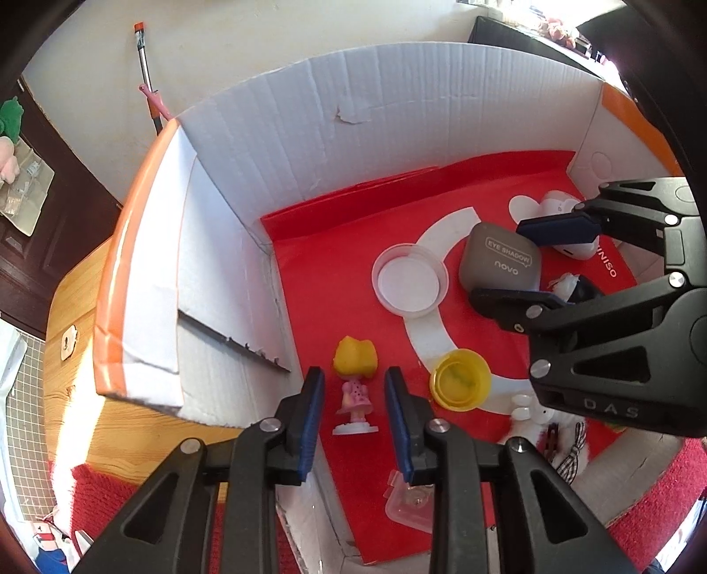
From the lens, the surface at (210,303) is about 3.4 inches away.
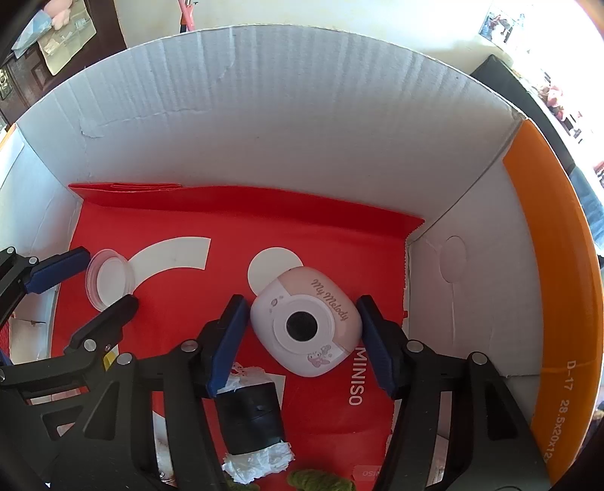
From the lens, the surface at (460,173) is about 3.0 inches away.
